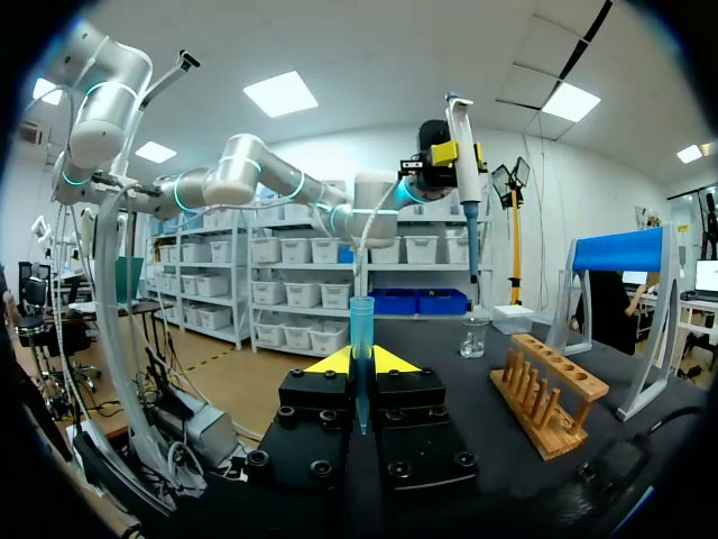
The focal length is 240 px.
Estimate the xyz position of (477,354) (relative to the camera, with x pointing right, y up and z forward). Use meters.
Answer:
(0.258, -0.209, 0.465)

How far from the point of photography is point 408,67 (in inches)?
59.94

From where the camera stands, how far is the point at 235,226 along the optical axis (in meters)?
2.249

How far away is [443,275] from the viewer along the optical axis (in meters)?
2.430

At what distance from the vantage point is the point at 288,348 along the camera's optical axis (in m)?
2.143

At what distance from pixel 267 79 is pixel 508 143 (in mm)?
2763

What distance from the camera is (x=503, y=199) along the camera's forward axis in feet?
6.599

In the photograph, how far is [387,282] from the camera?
2534 millimetres

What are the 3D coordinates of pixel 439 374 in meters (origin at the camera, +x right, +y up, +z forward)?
(0.148, -0.219, 0.410)

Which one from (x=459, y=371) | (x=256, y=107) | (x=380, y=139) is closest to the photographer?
(x=459, y=371)

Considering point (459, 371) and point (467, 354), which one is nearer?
point (459, 371)

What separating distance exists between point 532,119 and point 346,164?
2.367 meters

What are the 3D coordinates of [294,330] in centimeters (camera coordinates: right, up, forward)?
(-65.3, -64.4, 210.8)

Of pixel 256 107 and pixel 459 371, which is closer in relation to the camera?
pixel 459 371

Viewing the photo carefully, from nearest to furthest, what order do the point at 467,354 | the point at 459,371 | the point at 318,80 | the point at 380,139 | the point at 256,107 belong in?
the point at 459,371 < the point at 467,354 < the point at 318,80 < the point at 256,107 < the point at 380,139

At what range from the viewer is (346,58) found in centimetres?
143.9

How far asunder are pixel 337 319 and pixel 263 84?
246.5 cm

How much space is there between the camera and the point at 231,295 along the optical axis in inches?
103.73

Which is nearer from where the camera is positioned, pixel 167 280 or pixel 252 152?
pixel 252 152

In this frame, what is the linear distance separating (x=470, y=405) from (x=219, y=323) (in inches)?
117.89

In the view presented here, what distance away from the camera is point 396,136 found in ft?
8.246

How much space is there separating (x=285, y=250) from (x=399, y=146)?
1733 mm

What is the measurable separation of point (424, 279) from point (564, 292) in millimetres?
2109
